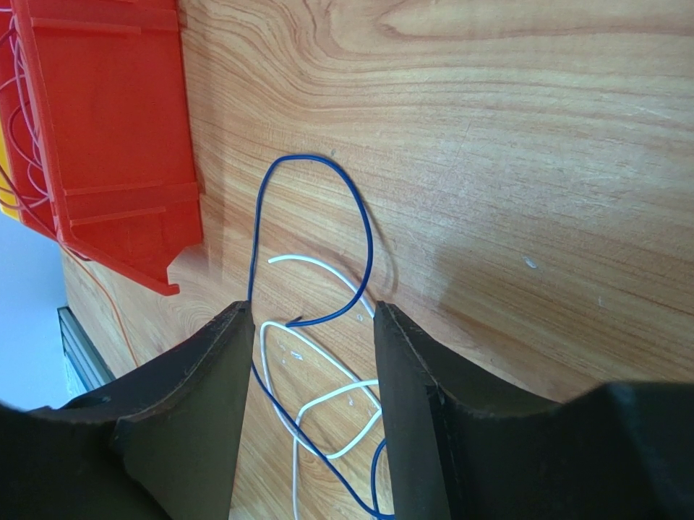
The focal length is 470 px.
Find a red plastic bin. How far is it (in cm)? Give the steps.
Location: (102, 44)
Edges: (41, 153), (190, 135)
Apparent size = √((190 - 41)² + (153 - 135)²) = 150 px
True size ≈ 7.7 cm
Distance = focal length · true size / apparent size = 470 · 7.7 / 150 = 24.1 cm
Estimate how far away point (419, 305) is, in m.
0.160
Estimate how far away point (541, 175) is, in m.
0.120
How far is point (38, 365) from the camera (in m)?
0.739
